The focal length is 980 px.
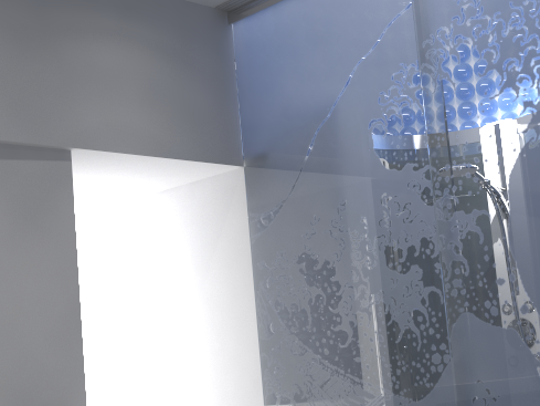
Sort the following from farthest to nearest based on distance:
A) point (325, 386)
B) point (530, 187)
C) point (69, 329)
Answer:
1. point (325, 386)
2. point (69, 329)
3. point (530, 187)

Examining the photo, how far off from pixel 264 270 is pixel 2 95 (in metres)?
1.43

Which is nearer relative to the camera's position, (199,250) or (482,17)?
(482,17)

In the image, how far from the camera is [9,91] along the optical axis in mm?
3702

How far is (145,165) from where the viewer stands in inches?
171

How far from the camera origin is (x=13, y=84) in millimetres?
3723

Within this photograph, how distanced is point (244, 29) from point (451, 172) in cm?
136

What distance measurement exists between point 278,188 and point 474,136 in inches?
39.9

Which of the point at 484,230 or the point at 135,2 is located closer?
the point at 484,230

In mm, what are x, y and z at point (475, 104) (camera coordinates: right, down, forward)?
(735, -353, 3675)

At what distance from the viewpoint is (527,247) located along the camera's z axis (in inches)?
138

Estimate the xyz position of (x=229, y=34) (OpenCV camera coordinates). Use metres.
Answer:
(-0.20, -0.79, 4.67)

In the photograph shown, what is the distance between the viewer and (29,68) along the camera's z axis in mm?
3790

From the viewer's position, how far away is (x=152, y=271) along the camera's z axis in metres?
5.03

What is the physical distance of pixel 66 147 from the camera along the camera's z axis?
3861 mm

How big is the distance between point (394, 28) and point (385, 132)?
1.34 ft

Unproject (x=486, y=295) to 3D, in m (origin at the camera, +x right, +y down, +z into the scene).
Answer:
(0.76, 0.33, 3.60)

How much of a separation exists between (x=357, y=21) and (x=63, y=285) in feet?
5.28

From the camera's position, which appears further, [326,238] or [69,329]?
[326,238]

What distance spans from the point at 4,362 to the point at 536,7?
2.26 m

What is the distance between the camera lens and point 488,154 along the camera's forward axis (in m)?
3.62

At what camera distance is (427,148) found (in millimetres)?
3808

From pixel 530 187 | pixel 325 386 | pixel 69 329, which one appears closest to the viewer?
pixel 530 187
